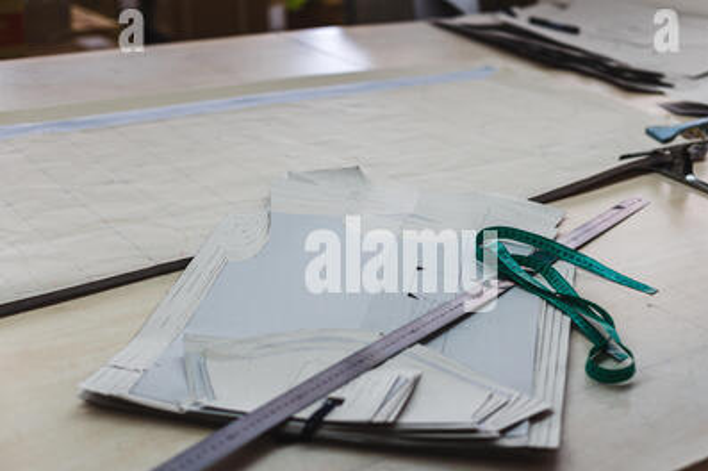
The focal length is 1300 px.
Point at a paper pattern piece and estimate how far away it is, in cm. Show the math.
Pixel: (286, 307)
Edge pixels: (161, 304), (564, 339)
Apparent span = sqrt((564 - 161)**2 + (339 - 304)**2) = 405 px
Actual span ~ 38.5 cm
Depth = focal length * actual span / apparent span = 1300 * 38.5 / 405 = 123.6 cm
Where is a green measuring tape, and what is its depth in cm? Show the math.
Pixel: (564, 293)
Edge pixels: (489, 227), (633, 363)
Apparent span = sqrt((633 - 489)**2 + (363 - 227)**2) = 198 px
Actual span ~ 19.4 cm
Depth = focal length * actual span / apparent span = 1300 * 19.4 / 198 = 127.4 cm
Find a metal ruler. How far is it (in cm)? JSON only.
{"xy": [354, 366], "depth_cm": 114.4}
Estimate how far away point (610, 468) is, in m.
1.071
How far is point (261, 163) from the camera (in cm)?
160.2
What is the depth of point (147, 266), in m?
1.332
